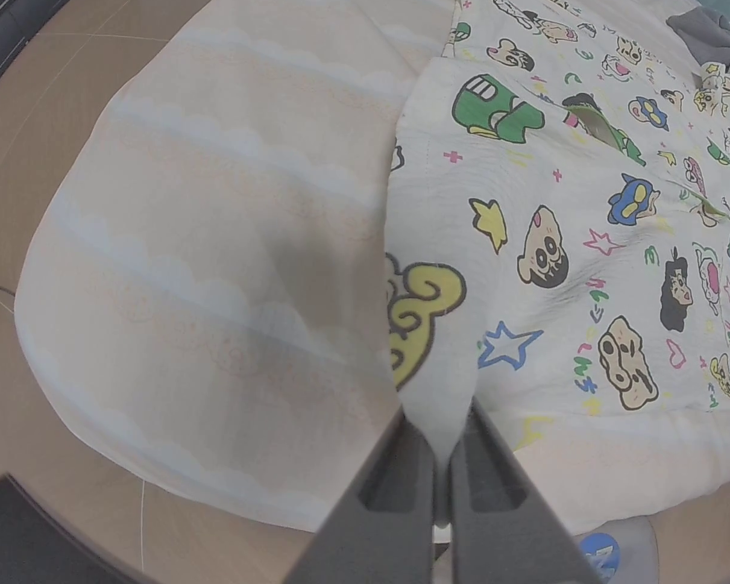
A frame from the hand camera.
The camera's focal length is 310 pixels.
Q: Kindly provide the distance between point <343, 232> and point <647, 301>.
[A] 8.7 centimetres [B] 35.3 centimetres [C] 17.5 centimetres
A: [C] 17.5 centimetres
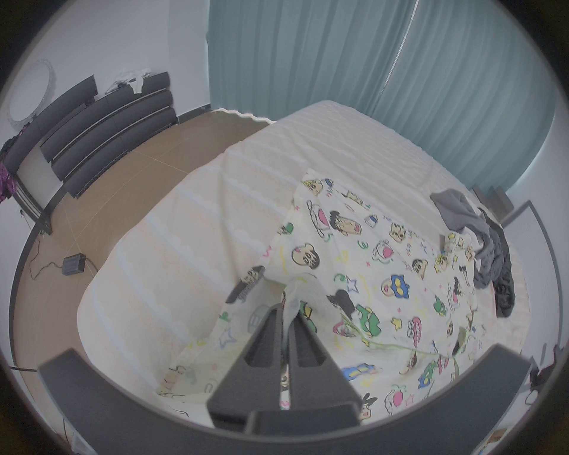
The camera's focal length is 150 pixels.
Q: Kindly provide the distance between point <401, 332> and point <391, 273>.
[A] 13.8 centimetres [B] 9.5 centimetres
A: [B] 9.5 centimetres
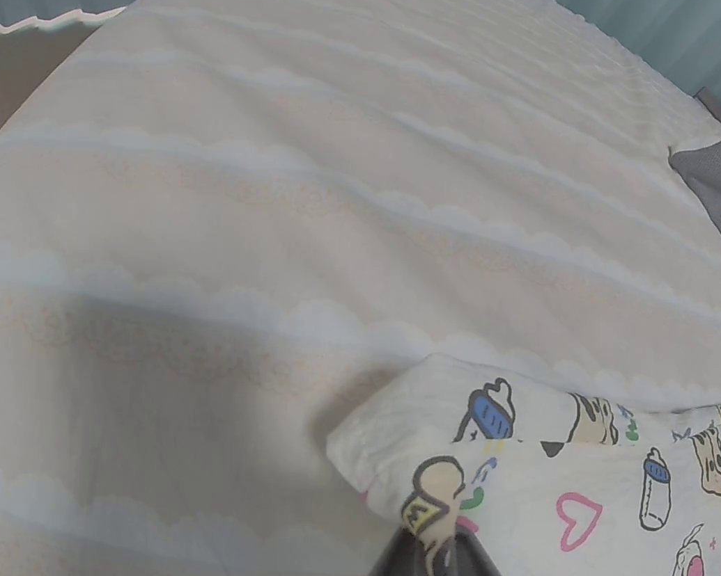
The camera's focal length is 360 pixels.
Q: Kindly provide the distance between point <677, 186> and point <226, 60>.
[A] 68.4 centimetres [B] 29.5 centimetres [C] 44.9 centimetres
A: [C] 44.9 centimetres
